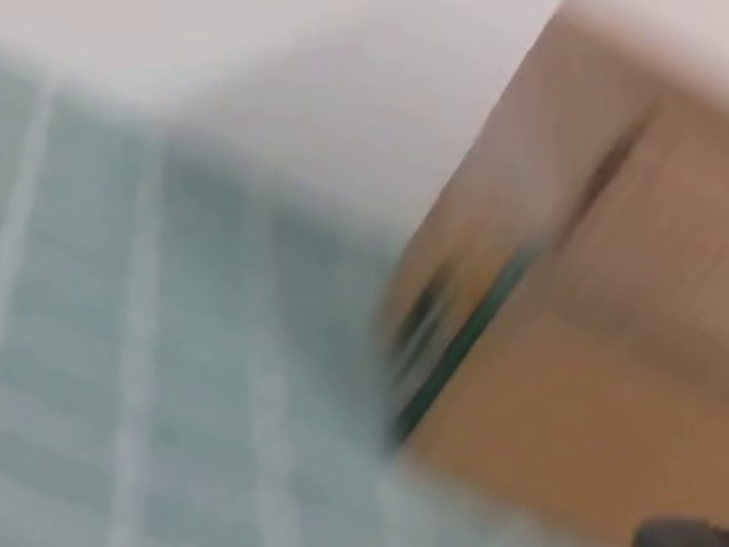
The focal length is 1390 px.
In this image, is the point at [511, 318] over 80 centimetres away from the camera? No.
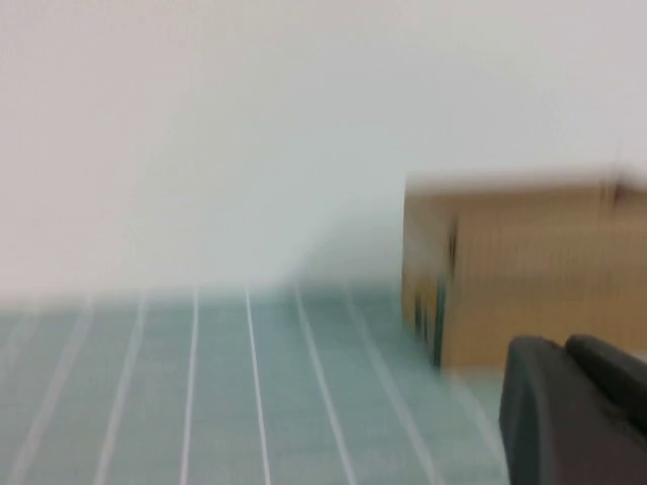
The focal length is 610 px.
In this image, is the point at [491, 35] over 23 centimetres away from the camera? Yes.
